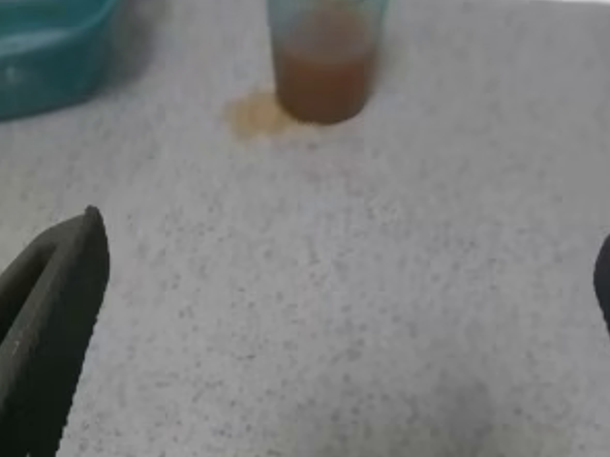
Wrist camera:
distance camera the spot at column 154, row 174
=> 47.2 cm
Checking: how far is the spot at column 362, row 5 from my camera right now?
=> 42.7 cm
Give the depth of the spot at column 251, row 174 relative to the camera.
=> 47.4 cm
